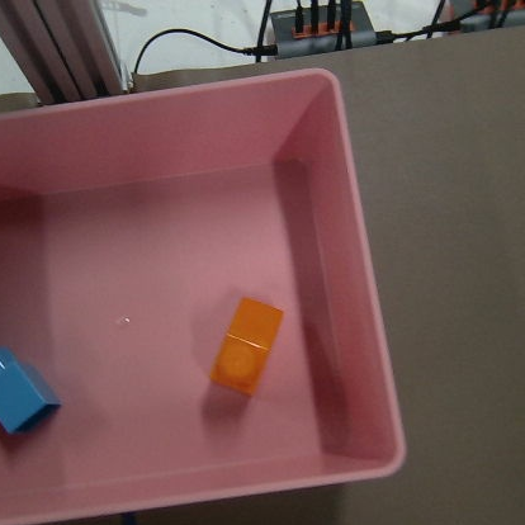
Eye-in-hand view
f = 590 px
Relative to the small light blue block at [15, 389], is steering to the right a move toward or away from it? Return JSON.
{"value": "away from"}
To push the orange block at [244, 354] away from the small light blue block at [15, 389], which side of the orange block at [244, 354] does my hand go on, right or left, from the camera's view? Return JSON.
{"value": "left"}
